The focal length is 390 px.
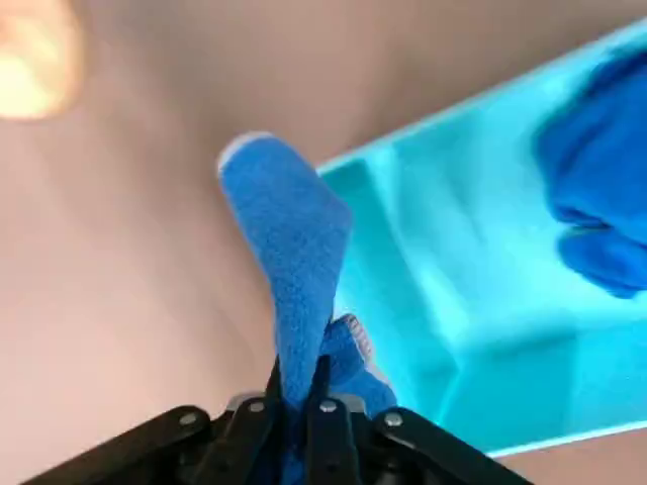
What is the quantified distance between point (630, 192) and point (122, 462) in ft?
1.047

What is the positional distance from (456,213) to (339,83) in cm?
14.6

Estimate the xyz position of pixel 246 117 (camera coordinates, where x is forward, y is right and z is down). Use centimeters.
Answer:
(34.3, -6.9, -11.4)

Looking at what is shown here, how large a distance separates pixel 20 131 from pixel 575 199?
0.507 metres

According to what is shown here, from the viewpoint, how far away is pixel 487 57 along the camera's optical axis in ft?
0.971

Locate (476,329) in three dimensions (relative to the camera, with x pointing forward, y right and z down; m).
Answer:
(0.365, 0.141, 0.076)

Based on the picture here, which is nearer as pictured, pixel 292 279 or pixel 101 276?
pixel 292 279

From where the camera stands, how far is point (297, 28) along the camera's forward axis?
31.3cm

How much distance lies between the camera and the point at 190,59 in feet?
1.100

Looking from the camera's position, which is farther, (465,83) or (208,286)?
(208,286)

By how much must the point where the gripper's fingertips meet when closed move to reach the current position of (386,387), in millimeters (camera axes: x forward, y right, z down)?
(3, 33, 6)

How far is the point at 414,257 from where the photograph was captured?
1.155 ft

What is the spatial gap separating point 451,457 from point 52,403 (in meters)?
0.584

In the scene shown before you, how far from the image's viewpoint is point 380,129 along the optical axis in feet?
1.071

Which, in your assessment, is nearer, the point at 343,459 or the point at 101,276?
the point at 343,459

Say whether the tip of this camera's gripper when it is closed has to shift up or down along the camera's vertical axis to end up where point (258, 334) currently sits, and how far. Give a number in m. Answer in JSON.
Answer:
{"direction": "down", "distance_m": 0.041}

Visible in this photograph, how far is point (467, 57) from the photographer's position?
0.299 metres

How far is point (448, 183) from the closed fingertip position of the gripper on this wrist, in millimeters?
229

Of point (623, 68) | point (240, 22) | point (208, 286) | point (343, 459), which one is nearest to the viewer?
point (343, 459)

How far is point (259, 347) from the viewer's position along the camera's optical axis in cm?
41.7

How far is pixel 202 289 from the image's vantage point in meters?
0.407

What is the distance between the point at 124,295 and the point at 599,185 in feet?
1.484

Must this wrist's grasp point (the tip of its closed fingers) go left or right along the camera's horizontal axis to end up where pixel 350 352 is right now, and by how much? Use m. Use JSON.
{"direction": "right", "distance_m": 0.018}

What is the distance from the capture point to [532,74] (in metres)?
0.290

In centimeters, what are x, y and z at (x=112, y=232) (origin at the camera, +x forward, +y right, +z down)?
(40.4, -22.0, -1.6)

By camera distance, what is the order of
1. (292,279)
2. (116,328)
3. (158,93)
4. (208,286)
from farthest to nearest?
(116,328), (208,286), (158,93), (292,279)

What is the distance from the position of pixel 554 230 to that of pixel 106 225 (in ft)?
1.392
